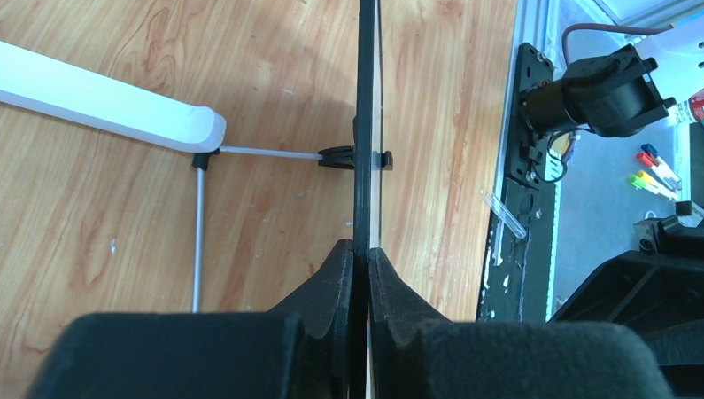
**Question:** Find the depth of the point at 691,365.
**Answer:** 14.2cm

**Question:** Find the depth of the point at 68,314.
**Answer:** 23.8cm

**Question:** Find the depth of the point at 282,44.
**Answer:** 33.6cm

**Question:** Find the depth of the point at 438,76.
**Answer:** 43.2cm

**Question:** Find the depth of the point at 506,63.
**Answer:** 50.2cm

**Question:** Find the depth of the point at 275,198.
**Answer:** 31.5cm

